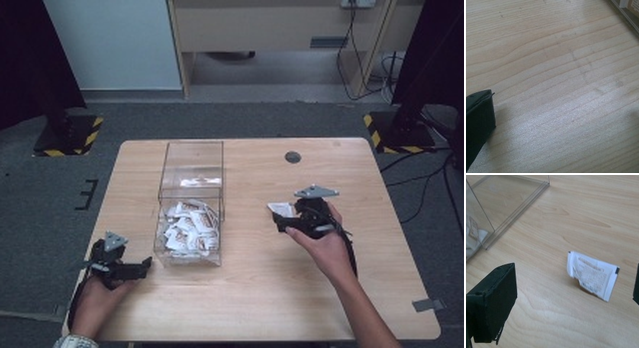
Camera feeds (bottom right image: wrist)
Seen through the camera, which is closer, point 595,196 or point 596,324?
point 596,324

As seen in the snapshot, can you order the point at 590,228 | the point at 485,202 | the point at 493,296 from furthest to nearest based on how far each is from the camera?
the point at 485,202, the point at 590,228, the point at 493,296

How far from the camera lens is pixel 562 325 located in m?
0.166

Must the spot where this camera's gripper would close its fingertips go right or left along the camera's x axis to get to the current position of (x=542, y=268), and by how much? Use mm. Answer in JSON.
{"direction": "left", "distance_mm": 28}

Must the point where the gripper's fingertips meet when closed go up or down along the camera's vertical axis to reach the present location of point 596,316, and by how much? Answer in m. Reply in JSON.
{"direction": "down", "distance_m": 0.053}

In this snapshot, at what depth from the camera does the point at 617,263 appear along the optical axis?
0.199 meters

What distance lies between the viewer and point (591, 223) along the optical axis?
0.244 m

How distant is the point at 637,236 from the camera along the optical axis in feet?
0.721

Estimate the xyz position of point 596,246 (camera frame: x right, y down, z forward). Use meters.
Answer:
(0.063, -0.021, 0.218)

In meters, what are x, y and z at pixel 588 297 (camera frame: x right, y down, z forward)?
(0.042, 0.041, 0.179)

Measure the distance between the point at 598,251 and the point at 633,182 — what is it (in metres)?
0.186

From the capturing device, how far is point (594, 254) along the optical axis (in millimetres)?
211

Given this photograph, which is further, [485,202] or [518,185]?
[518,185]

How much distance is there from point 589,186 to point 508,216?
0.165 metres

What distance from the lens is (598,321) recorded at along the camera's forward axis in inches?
6.44

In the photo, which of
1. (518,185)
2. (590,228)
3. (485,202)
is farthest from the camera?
(518,185)

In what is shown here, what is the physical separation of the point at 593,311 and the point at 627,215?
0.549ft

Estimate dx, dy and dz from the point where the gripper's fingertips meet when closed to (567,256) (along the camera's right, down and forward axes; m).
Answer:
(0.005, -0.014, 0.103)

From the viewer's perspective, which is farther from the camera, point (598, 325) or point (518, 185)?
point (518, 185)

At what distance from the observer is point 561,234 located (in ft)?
0.781

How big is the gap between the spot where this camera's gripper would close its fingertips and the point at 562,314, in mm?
80

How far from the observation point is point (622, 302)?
0.561ft

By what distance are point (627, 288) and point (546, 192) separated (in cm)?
22.9

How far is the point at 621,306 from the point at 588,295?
3.7 centimetres

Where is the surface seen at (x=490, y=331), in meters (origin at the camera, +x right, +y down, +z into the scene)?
(-0.027, 0.030, 0.069)

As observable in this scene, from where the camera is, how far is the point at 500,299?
7.8 centimetres

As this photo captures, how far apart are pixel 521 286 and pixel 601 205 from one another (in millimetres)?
190
